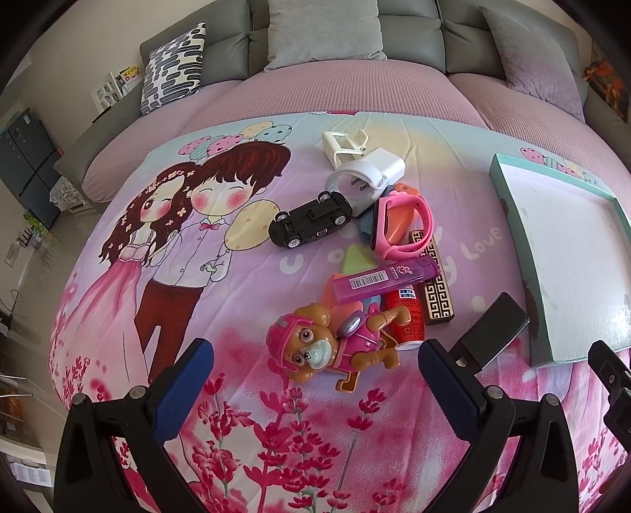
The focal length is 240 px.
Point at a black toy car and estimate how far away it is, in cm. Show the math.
Location: (312, 223)
Edge pixels: (270, 239), (348, 202)
Span in pixels = sqrt((348 - 270)^2 + (239 - 202)^2) = 86 px
True span ≈ 7.6 cm
Depth = focal length * true span / span in pixels = 240 * 7.6 / 86 = 21.2 cm
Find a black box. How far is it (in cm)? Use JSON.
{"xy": [491, 336], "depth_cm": 11.9}
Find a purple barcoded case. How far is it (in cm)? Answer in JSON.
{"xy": [385, 278], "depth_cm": 16.2}
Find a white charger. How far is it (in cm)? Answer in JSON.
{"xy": [367, 178], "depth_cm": 18.7}
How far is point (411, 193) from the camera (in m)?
0.205
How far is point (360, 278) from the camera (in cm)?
16.4
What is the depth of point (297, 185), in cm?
25.8
